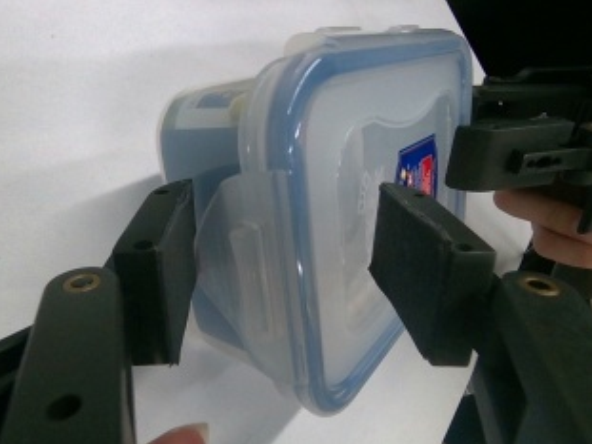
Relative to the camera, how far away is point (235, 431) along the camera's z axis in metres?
0.132

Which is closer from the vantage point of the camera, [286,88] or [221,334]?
[286,88]

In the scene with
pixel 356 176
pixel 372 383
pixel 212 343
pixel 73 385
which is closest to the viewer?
pixel 73 385

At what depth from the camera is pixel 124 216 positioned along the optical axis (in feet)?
0.423

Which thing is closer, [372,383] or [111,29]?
[111,29]

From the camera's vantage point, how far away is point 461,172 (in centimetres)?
14.5

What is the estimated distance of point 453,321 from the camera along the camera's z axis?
81 mm

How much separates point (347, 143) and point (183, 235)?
0.043 meters

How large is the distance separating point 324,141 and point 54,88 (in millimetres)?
93

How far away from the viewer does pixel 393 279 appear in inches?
3.86

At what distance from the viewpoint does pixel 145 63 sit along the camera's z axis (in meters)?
0.155

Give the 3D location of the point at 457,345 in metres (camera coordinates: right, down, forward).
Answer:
(0.031, 0.024, 0.084)

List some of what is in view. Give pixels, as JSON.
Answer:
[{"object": "blue-rimmed lid", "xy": [351, 233]}]

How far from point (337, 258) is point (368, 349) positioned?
4.2cm

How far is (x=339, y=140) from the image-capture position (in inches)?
3.78

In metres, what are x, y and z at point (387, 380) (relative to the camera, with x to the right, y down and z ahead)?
(0.042, 0.073, 0.194)

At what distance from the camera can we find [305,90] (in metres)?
0.084

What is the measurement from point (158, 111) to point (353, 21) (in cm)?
19.8
